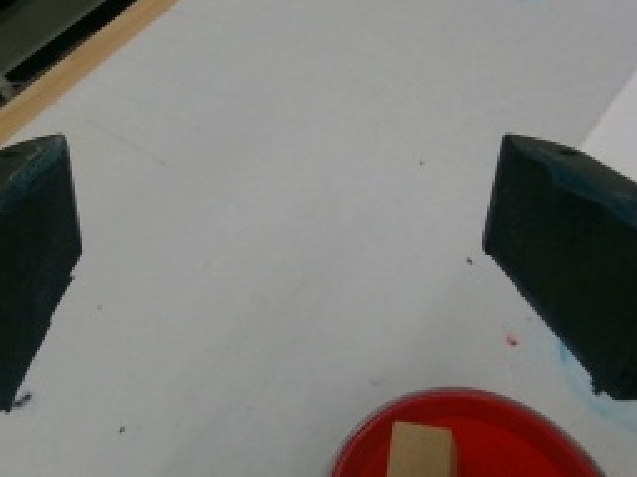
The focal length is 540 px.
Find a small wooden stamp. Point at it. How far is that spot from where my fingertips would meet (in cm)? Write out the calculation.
Where the fingertips would meet: at (279, 179), depth ≈ 10.8 cm
Small wooden stamp: at (418, 460), depth ≈ 13.6 cm
Ahead = object depth − fingertip depth = 13.6 − 10.8 = 2.8 cm
Right of the fingertips ≈ 3.6 cm
Down from the fingertips ≈ 7.0 cm
Straight-line distance = √(ahead² + right² + down²) = √(2.8² + 3.6² + 7.0²) = 8.4 cm
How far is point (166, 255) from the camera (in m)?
0.27
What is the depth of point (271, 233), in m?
0.25
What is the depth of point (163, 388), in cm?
21.8
